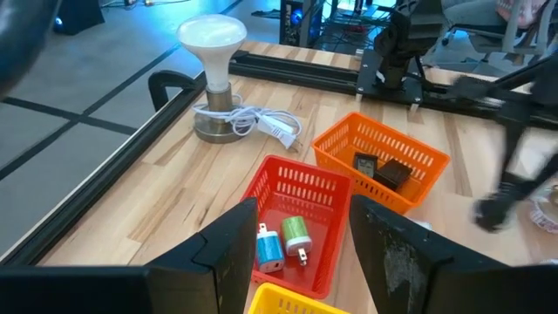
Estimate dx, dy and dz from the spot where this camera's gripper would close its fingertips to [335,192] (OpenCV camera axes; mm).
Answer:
(58, 21, 245)

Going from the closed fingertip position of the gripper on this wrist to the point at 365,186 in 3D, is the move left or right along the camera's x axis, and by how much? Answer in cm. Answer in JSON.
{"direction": "right", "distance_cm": 9.5}

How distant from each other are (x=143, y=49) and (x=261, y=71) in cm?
245.6

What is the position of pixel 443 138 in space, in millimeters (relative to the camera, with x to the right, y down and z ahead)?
(280, -37, 484)

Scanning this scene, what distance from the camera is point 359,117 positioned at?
42.9 cm

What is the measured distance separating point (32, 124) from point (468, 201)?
232.0 centimetres

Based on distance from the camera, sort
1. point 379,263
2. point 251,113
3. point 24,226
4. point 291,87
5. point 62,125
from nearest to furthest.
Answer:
point 379,263, point 251,113, point 291,87, point 24,226, point 62,125

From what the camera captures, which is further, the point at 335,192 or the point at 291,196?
the point at 291,196

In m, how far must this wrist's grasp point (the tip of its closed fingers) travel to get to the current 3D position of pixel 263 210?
0.261

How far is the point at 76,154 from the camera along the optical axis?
1.593 m

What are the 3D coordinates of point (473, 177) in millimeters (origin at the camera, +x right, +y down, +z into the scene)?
(289, 26, 420)

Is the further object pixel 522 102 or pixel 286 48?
pixel 286 48

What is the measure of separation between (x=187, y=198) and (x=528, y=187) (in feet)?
1.258

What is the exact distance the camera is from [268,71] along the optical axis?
607 mm

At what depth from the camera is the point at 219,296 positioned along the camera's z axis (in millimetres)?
60

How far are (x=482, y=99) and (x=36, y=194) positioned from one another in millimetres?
1816

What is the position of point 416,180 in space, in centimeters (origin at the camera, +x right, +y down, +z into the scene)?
(19.3, 3.0, 40.2)

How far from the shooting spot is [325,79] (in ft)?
1.927

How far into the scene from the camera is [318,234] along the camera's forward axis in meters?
0.344

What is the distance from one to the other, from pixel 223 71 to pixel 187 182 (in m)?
0.168

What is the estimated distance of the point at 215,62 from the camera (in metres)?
0.382

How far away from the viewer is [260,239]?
30.4 cm

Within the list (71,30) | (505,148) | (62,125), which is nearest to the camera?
(505,148)

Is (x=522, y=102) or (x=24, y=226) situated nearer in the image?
(x=522, y=102)

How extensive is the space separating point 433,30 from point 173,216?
0.483m

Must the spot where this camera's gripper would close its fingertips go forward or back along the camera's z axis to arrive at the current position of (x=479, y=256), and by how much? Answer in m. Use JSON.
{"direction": "back", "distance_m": 0.048}

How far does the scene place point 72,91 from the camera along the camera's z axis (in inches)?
80.98
